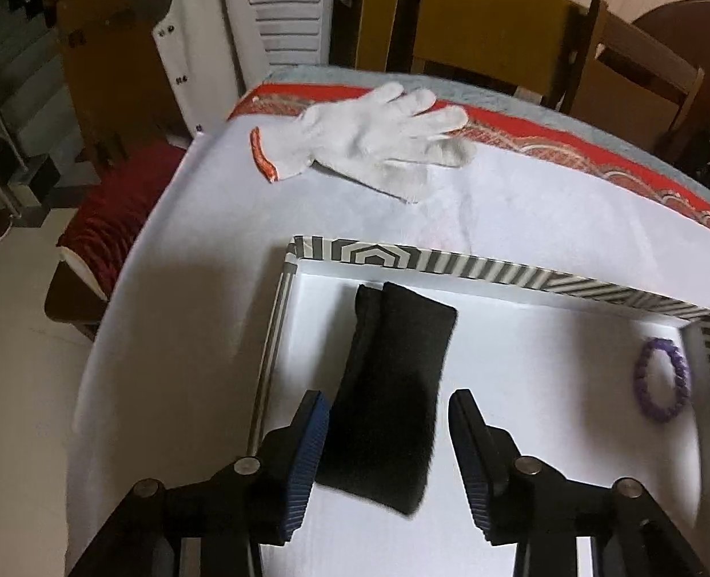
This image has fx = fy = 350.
### Which is nearer in depth, point (x=122, y=249) or point (x=614, y=295)?
point (x=614, y=295)

### Quick one: point (x=664, y=307) nearer the lens than point (x=425, y=431)?
no

### How far into the scene is point (x=218, y=290), counting from the camera?
around 20.3 cm

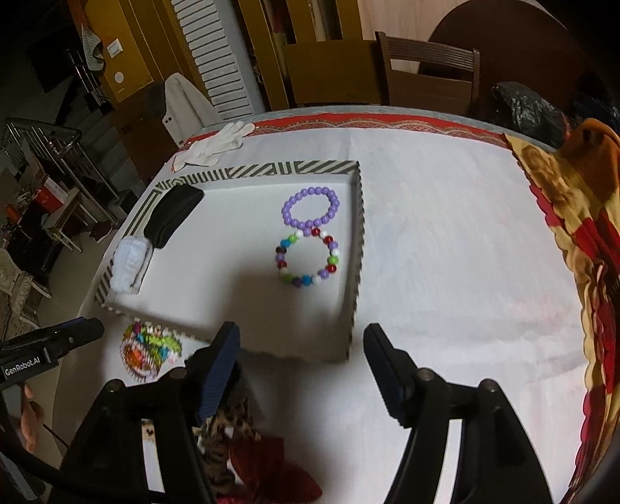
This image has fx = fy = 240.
### Which is nearer in depth, point (x=222, y=199) or point (x=250, y=159)?
point (x=222, y=199)

### Quick one: point (x=339, y=116) nearer the lens than point (x=265, y=180)?
no

### How far into the scene is point (x=322, y=415), counting from the camera?
around 16.6 cm

